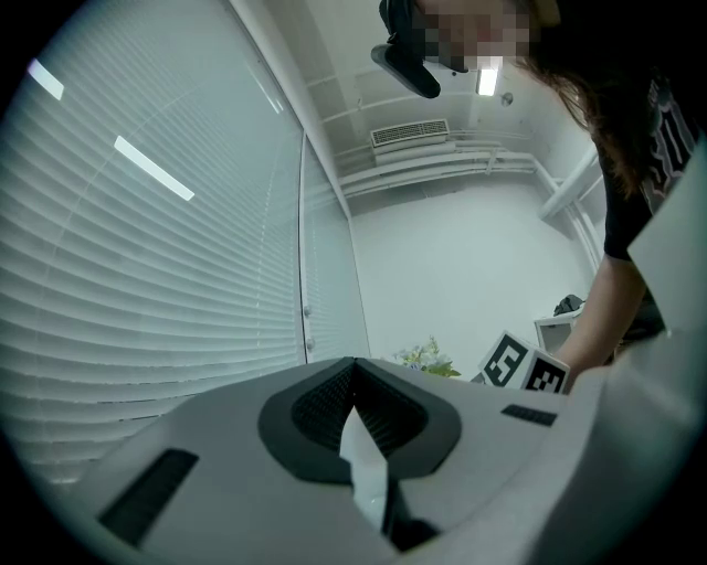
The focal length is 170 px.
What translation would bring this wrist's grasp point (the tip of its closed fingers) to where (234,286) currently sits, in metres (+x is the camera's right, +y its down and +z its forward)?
(-0.254, -0.043, 0.192)

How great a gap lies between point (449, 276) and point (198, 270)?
6.247 ft

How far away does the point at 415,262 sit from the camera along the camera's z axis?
1761 mm

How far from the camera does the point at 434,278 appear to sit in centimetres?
165.5

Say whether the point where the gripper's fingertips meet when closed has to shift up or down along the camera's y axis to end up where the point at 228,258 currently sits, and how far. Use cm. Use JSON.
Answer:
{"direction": "up", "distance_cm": 10.0}

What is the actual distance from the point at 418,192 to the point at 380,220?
74.8 centimetres

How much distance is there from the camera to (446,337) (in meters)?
1.446

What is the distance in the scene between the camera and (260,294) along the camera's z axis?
0.372 metres

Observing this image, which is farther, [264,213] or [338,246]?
[338,246]

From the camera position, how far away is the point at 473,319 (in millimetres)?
1442

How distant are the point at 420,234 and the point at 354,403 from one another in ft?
6.738

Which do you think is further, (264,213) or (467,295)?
(467,295)

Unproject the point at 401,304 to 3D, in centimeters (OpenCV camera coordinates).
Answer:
(48.0, 23.0, 162.6)

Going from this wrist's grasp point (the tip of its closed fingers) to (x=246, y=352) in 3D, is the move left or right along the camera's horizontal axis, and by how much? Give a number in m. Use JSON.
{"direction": "left", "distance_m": 0.228}

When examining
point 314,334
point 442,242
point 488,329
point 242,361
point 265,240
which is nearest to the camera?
point 242,361

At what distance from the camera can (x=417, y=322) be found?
1.539 meters

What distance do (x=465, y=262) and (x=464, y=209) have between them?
81.2 cm

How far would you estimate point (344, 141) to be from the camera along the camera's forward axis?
1730 millimetres

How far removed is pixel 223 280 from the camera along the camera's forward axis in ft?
0.912

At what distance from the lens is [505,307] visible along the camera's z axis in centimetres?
139.2

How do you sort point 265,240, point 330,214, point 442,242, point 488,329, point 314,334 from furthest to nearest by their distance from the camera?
point 442,242, point 488,329, point 330,214, point 314,334, point 265,240

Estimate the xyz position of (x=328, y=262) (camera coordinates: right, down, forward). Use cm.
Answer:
(-13.6, -10.4, 89.3)

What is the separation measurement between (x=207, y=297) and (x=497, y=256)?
236.7 cm

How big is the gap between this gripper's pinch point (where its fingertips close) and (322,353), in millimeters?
522

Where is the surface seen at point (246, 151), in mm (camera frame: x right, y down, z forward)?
(-314, -382, 366)

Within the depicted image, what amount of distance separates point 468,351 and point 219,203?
1967 millimetres
